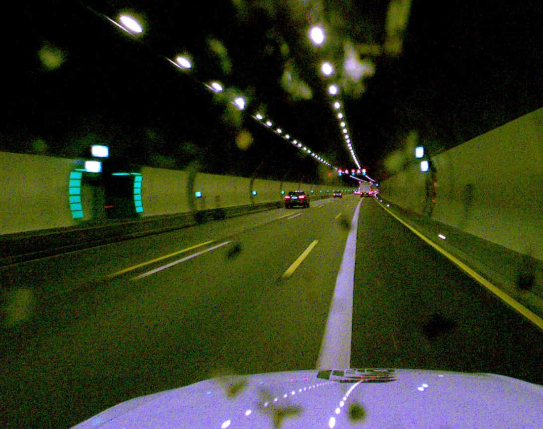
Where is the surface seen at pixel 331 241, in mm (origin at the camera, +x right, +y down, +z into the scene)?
(1861, 770, 14111)

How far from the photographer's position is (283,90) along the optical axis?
31962mm

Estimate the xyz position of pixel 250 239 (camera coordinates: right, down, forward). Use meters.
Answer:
(-0.50, 0.71, 14.55)

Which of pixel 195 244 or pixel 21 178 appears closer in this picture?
pixel 195 244

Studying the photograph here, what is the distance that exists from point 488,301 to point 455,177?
41.4 feet

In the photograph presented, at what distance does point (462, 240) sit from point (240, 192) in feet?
133

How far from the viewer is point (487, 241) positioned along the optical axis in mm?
12202

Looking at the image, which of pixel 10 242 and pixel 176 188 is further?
pixel 176 188

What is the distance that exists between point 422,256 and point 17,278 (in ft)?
25.4

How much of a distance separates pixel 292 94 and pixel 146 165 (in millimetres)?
10859

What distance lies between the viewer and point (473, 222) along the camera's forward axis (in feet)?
46.6

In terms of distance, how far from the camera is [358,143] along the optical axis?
5642cm

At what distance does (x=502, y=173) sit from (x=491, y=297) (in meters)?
6.34

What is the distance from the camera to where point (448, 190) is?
62.8 ft

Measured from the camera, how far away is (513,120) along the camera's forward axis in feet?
33.4

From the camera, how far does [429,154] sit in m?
23.0

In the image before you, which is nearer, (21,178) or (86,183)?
(21,178)

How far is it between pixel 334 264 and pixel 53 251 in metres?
6.42

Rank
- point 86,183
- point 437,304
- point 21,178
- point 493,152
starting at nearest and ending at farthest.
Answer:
point 437,304
point 493,152
point 21,178
point 86,183

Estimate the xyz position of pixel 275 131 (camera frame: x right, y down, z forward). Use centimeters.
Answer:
(75, -807, 4700)

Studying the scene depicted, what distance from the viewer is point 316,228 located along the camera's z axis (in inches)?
735

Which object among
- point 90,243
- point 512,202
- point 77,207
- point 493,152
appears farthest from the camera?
point 77,207

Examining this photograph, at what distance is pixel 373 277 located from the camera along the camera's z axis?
8148 mm
